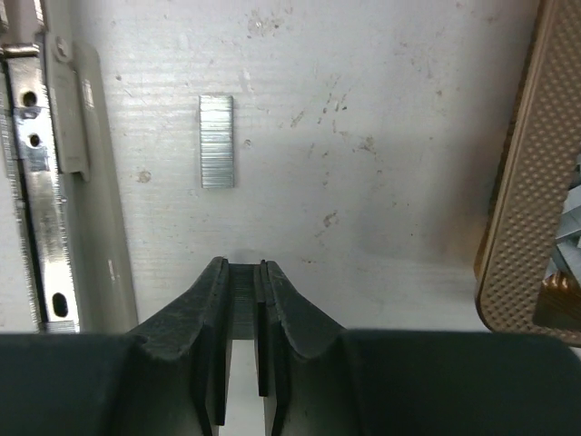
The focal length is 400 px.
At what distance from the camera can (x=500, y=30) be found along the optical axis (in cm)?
16.2

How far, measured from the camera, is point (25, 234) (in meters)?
0.123

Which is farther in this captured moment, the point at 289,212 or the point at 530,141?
the point at 289,212

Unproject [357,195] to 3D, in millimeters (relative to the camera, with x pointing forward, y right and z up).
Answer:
(167, 27, 9)

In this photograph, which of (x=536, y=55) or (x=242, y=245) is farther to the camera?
(x=242, y=245)

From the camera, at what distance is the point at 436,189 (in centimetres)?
17.0

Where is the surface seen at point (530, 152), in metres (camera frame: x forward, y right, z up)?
(0.120, 0.069, 0.019)

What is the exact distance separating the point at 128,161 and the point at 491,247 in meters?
0.132

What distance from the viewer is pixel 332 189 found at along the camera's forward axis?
0.541 feet

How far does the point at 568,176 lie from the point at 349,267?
8.2 centimetres

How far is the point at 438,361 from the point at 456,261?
156 mm

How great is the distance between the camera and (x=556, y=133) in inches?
4.70

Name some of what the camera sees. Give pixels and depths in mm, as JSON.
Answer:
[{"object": "staple strip", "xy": [243, 294], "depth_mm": 140}]

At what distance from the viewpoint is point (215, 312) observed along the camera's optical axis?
91mm

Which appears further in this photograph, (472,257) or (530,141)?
(472,257)

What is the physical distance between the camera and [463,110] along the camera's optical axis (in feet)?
0.545

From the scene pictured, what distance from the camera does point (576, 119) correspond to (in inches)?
4.70

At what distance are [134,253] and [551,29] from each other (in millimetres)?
159
